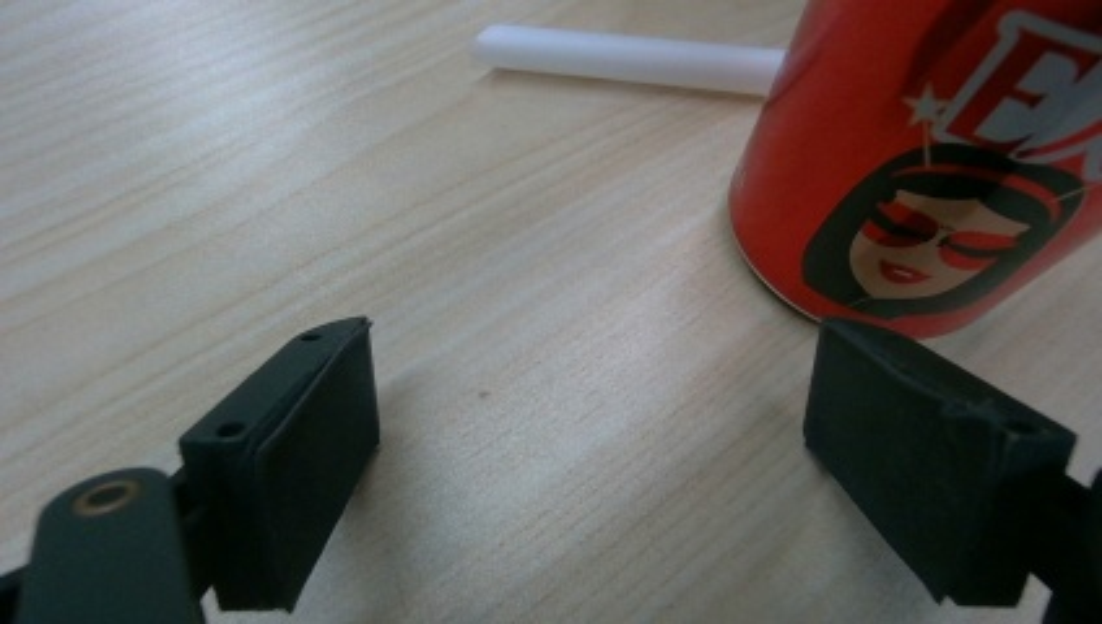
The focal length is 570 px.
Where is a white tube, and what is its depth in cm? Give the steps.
Position in the image: (573, 53)
Edges: (626, 80), (630, 38)
Apparent size = √((630 - 626)² + (80 - 38)²) = 42 px
True size ≈ 1.0 cm
Distance from the camera = focal length · true size / apparent size = 570 · 1.0 / 42 = 13.6 cm
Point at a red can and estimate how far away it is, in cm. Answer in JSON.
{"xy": [916, 185], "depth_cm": 8.0}
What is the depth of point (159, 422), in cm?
10.3
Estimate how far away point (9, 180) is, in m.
0.131
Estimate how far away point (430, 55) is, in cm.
15.4
